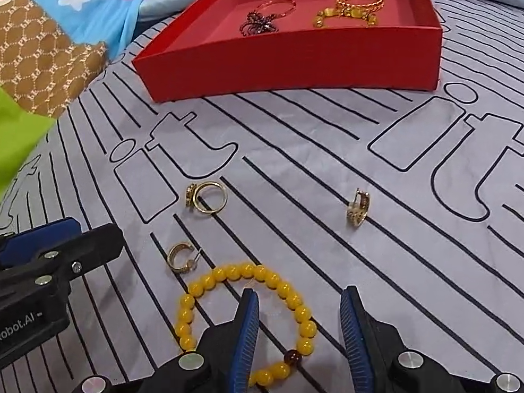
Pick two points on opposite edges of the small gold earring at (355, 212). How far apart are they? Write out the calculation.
Physical size ≈ 1.8 cm
Endpoints: (350, 224), (366, 192)
Size in pixels = √((366 - 350)² + (224 - 192)²) = 36 px
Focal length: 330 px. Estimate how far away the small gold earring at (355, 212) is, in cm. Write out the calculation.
Distance from the camera = focal length × physical size / size in pixels = 330 × 1.8 / 36 = 16.5 cm
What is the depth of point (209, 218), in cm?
18.0
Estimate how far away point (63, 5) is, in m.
0.337
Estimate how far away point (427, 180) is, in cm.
16.7
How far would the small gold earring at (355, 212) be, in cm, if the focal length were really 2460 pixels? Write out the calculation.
Distance from the camera = focal length × physical size / size in pixels = 2460 × 1.8 / 36 = 123.0 cm
